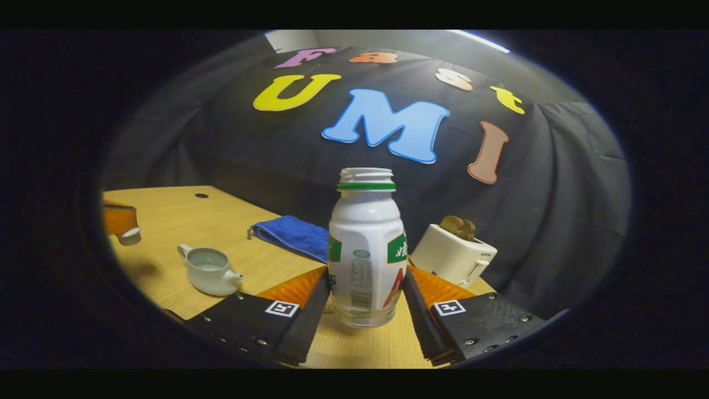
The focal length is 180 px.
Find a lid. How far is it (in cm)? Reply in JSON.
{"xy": [370, 179], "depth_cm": 10.8}
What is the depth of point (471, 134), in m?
0.479
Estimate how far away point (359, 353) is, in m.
0.156
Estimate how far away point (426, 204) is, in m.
0.555
